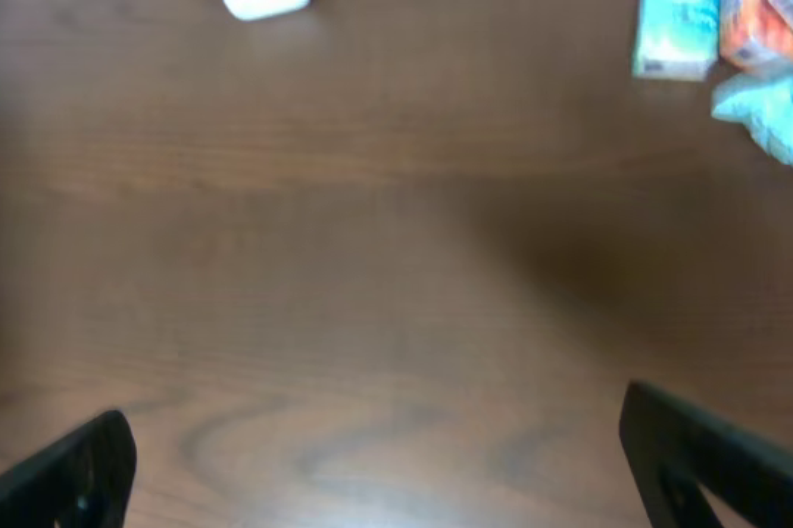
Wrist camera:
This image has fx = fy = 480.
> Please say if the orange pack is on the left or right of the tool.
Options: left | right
right
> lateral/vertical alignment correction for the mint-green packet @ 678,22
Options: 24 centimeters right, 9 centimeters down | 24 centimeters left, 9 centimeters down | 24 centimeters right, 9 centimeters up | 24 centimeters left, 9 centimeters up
24 centimeters right, 9 centimeters up
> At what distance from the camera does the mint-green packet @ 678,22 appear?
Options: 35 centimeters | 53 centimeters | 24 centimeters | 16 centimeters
35 centimeters
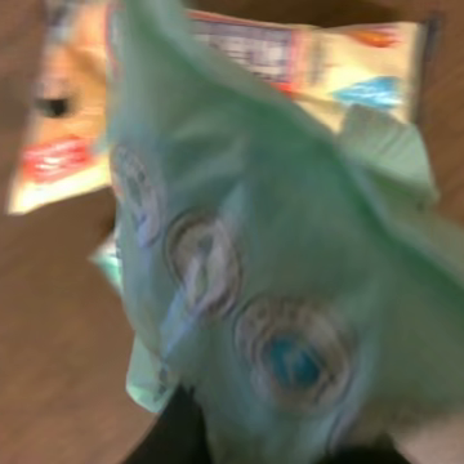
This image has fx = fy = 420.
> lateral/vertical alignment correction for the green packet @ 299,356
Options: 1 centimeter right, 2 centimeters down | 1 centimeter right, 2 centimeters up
1 centimeter right, 2 centimeters up
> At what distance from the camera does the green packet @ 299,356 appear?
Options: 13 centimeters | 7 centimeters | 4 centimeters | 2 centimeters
7 centimeters
